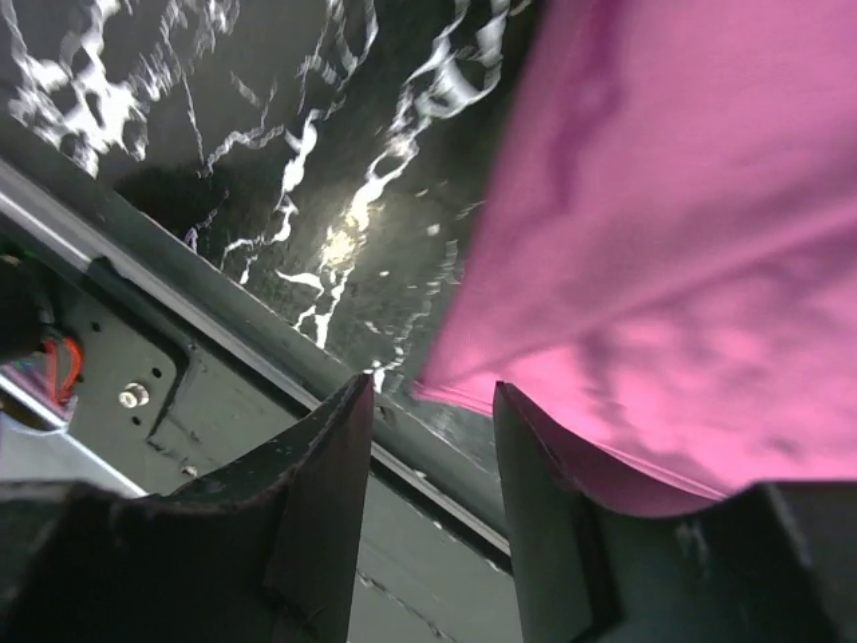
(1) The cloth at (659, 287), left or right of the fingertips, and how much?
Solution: Right: 9cm.
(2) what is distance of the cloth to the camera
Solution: Approximately 20cm.
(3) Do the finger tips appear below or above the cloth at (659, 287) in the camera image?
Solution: Below.
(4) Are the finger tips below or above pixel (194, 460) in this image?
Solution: Above.
